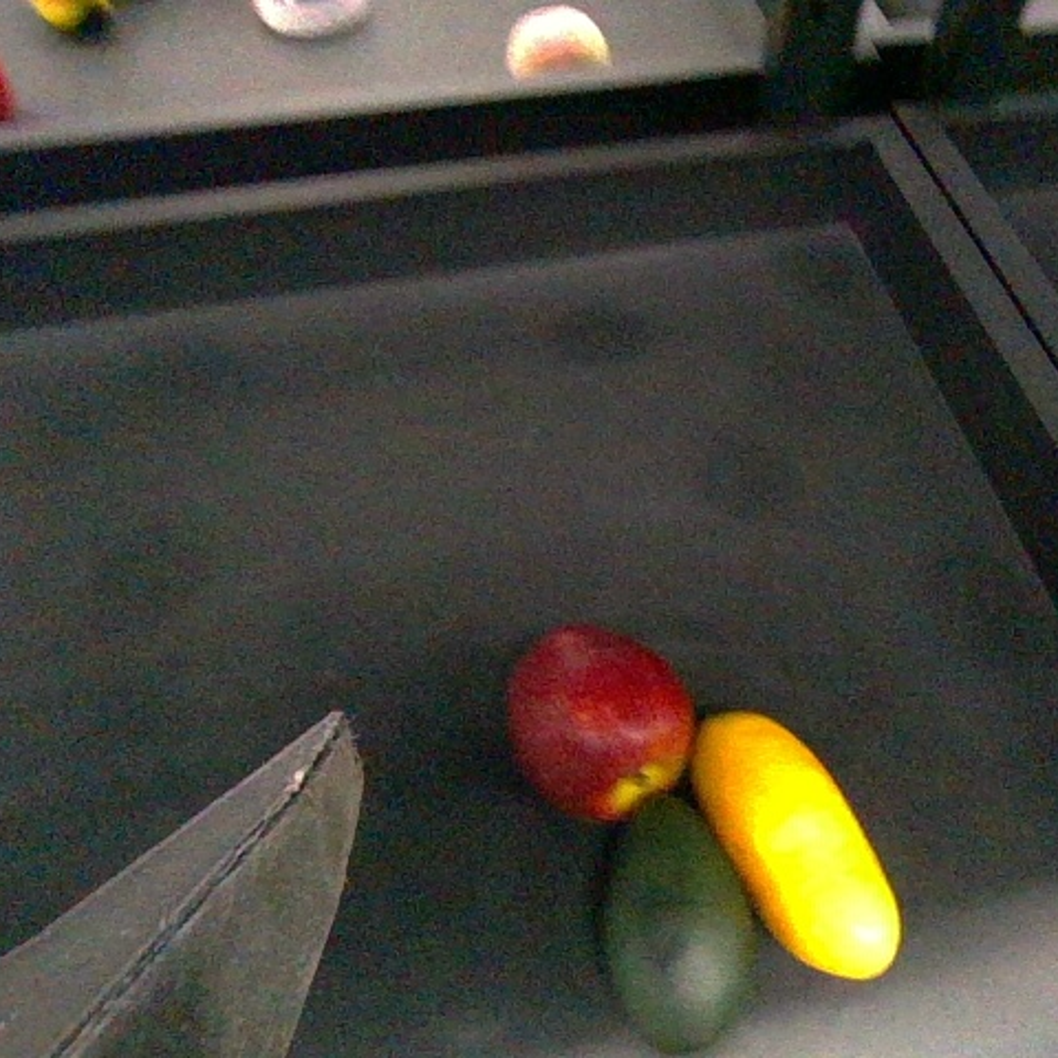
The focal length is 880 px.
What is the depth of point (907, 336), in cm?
59.8
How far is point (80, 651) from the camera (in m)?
0.461
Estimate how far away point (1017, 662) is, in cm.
46.1
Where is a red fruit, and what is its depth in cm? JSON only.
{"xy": [598, 719], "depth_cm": 37.0}
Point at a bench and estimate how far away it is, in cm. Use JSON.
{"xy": [369, 508], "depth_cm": 51.4}
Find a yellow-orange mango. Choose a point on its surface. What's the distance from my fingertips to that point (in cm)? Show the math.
Where the fingertips would meet: at (699, 736), depth ≈ 10.0 cm
Yellow-orange mango: at (796, 843), depth ≈ 35.1 cm
Forward = object depth - fingertip depth = 35.1 - 10.0 = 25.1 cm
Right of the fingertips ≈ 5.9 cm
Down from the fingertips ≈ 9.9 cm
Distance = √(forward² + right² + down²) = √(25.1² + 5.9² + 9.9²) = 27.6 cm
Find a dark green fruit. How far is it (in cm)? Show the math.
Location: (675, 918)
Edge pixels: (605, 952), (747, 896)
Size in the image = √((747 - 605)² + (952 - 896)²) = 153 px
Real size ≈ 6.0 cm
Depth = focal length · real size / size in the image = 880 · 6.0 / 153 = 34.5 cm
